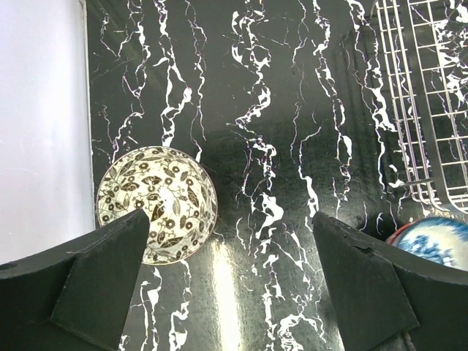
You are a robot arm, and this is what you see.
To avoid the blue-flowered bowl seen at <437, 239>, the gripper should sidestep left.
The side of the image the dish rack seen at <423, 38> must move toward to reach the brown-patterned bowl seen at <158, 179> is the left.
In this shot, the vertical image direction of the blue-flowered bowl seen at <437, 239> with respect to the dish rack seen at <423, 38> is down.
